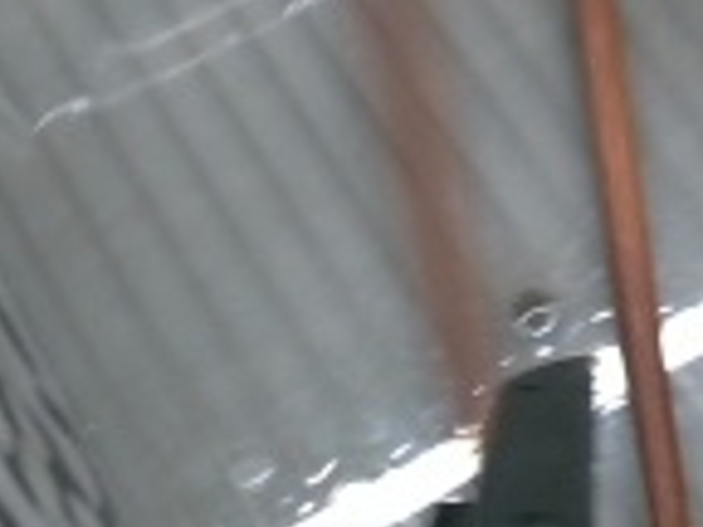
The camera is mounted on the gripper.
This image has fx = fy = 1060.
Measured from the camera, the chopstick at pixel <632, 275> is 0.17 metres away.
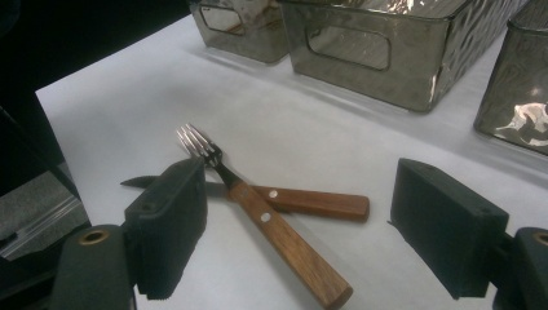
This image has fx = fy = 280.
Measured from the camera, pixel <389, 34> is 0.20 metres away.
